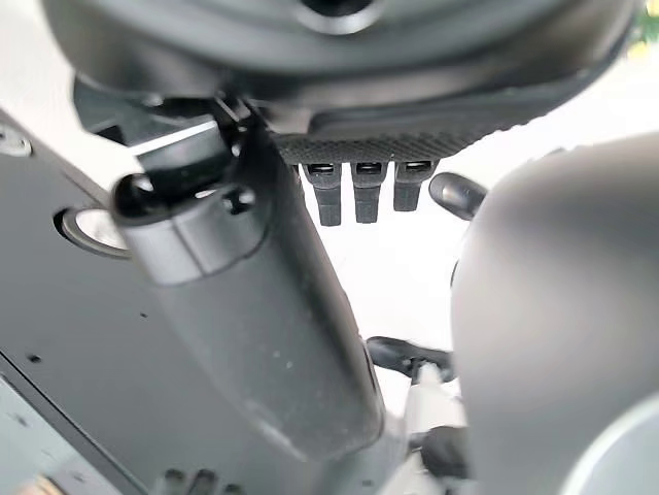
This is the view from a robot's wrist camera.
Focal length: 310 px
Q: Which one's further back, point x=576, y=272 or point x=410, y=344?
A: Point x=410, y=344.
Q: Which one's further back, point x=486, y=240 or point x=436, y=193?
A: Point x=436, y=193.
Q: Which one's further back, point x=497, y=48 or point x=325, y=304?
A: Point x=325, y=304.
